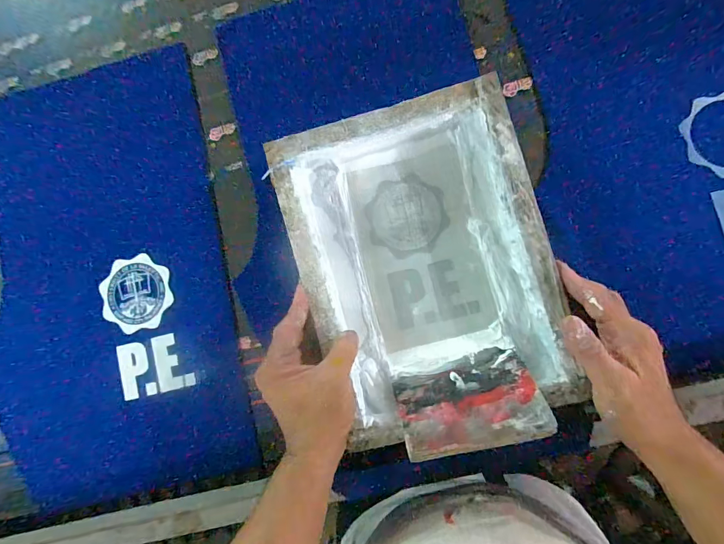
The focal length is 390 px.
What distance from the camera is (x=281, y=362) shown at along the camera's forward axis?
1.154 feet

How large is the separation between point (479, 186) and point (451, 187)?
0.030 metres

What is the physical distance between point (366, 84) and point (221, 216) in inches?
9.44

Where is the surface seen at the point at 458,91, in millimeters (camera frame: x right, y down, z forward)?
(96, -179, 387)

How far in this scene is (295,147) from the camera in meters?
0.401

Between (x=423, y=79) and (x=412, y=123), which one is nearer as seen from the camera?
(x=412, y=123)

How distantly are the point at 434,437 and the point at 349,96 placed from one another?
1.301ft

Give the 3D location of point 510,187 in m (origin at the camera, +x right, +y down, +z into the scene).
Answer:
(0.143, -0.081, 0.375)

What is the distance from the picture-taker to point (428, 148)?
42.1cm

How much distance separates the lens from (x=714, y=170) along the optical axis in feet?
1.345

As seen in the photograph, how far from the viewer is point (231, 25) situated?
487 millimetres

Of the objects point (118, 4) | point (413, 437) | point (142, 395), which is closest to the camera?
point (413, 437)

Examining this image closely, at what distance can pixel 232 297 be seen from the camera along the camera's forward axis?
44.8cm

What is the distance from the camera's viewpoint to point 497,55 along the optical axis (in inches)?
17.41

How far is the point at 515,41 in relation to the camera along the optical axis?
44.1cm

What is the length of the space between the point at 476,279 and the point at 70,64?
1.931 ft

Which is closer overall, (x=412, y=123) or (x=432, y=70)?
(x=412, y=123)

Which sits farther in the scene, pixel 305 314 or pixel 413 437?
pixel 305 314

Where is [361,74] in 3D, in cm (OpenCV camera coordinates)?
(-0.1, -24.4, 48.2)

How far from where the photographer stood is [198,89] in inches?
18.87

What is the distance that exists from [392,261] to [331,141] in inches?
5.53

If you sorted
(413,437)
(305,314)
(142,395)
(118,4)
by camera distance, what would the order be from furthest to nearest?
1. (118,4)
2. (142,395)
3. (305,314)
4. (413,437)

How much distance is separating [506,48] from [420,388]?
15.18 inches
